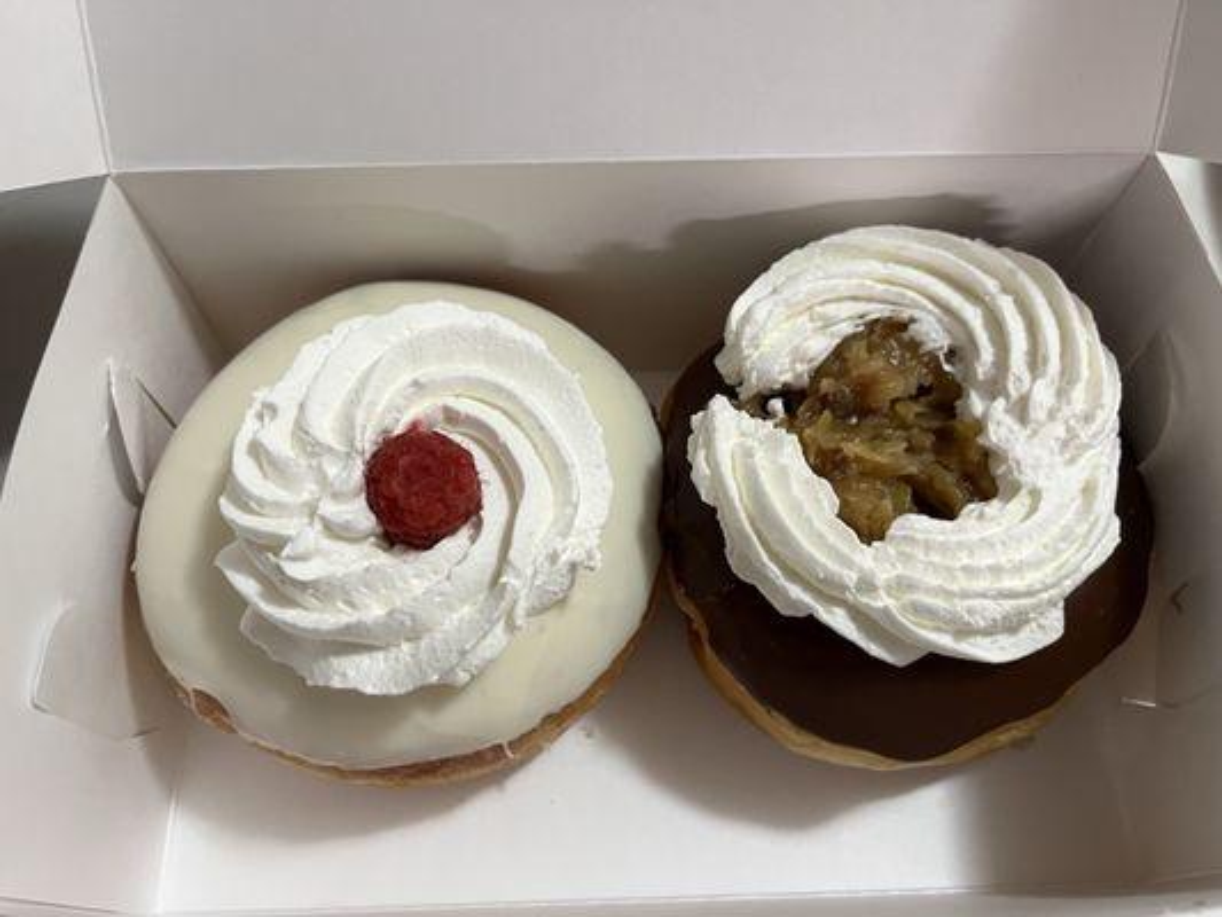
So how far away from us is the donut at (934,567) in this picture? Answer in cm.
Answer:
About 35.3 cm
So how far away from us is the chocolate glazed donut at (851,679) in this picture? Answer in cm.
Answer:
About 36.6 cm
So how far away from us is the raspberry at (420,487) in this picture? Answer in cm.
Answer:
About 34.7 cm
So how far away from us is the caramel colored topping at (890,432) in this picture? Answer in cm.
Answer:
About 36.5 cm
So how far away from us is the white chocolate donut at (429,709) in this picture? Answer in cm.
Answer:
About 36.3 cm
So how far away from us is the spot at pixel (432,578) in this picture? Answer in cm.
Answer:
About 35.0 cm
